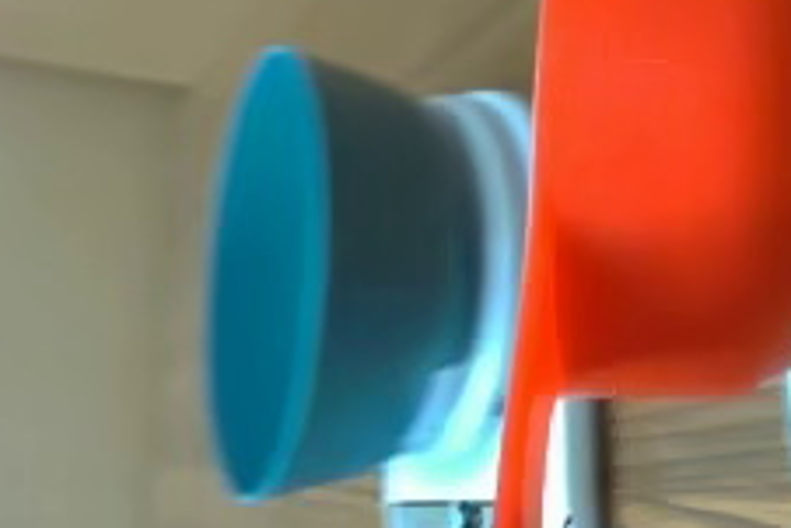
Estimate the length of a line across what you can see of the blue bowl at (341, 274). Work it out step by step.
Physical size ≈ 13.9 cm
Edges: (343, 68), (343, 477)
Apparent size = 477 - 68 = 409 px
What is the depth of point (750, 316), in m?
0.098
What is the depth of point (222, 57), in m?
1.024
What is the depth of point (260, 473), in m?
0.431
